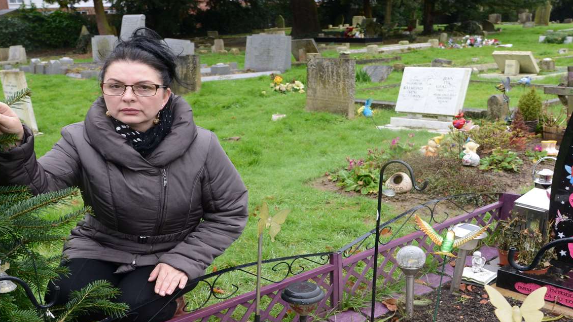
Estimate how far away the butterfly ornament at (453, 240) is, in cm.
310.2
